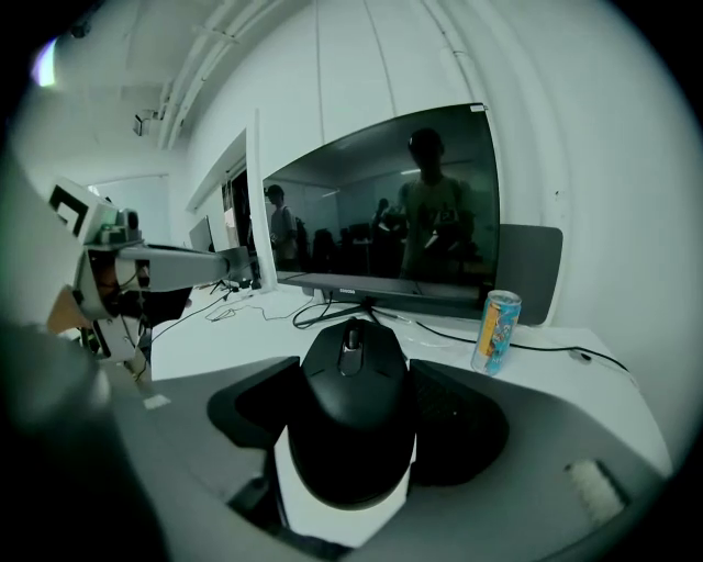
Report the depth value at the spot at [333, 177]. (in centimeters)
33.5cm
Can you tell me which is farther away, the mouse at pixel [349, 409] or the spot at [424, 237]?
the spot at [424, 237]
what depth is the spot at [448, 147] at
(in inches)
8.2in
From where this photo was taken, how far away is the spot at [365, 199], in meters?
0.315m
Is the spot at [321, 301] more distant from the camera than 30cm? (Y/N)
Y
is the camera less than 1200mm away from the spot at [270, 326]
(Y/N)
Y
